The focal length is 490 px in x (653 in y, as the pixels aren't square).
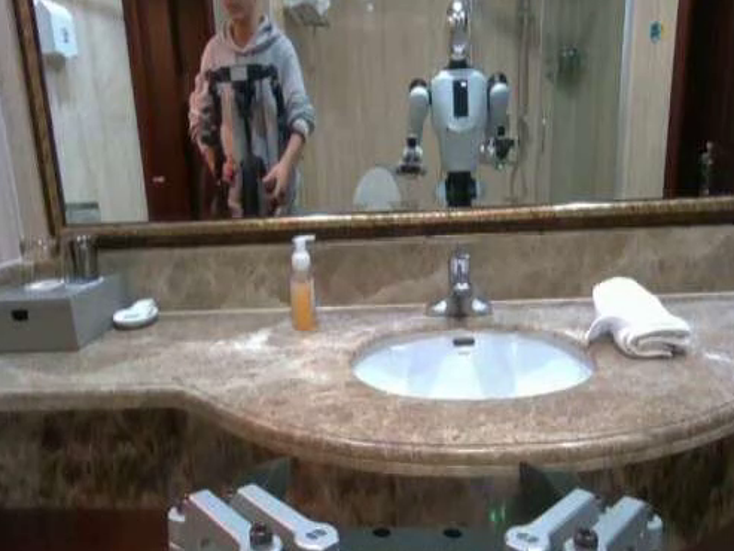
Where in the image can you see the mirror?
(599, 84)

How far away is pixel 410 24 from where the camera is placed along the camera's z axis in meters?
2.910

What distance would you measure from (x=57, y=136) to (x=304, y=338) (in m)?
0.806

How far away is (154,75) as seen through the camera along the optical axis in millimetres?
2083

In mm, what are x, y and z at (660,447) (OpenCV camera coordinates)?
(358, 157, 564)

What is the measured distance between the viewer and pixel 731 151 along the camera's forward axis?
1639 millimetres

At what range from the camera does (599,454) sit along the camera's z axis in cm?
55.6

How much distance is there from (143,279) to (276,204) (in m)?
0.856

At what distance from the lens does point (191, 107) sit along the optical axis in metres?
2.010

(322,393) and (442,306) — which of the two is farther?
(442,306)

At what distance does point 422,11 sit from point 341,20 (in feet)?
1.574

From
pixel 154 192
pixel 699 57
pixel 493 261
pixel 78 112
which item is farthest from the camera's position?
pixel 154 192

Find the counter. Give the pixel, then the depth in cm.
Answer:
(256,374), 78.6 cm

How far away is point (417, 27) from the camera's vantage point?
9.541ft

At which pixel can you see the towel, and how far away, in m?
[639, 316], 0.739 m

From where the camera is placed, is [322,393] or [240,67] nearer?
[322,393]

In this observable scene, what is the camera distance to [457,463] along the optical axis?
567 mm

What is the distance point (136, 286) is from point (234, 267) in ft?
0.759

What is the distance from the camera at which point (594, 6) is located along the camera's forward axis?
2606mm

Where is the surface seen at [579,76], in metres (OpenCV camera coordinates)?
(1.240, -0.866, 2.803)
